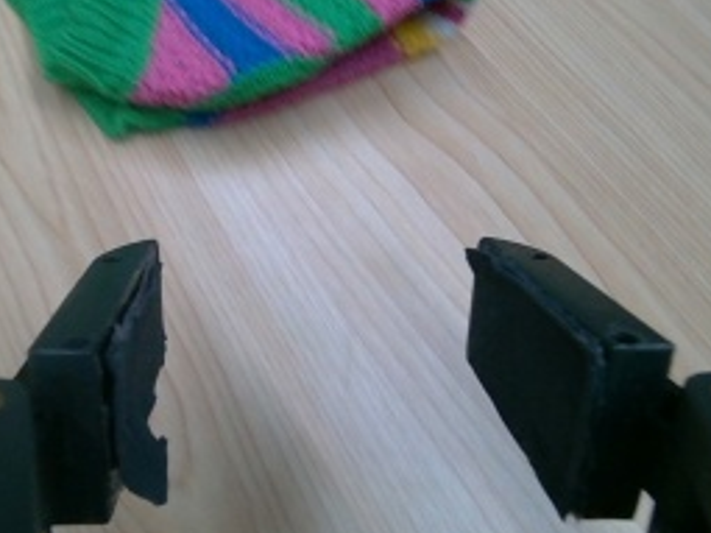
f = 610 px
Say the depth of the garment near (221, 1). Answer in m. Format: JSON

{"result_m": 0.174}

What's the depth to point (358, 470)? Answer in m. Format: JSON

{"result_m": 0.144}

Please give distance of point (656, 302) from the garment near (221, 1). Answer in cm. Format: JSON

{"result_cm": 15.5}

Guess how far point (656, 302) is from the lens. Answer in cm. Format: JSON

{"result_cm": 18.9}

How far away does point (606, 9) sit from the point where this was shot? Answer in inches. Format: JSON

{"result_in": 9.6}

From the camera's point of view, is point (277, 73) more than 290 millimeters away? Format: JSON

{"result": false}

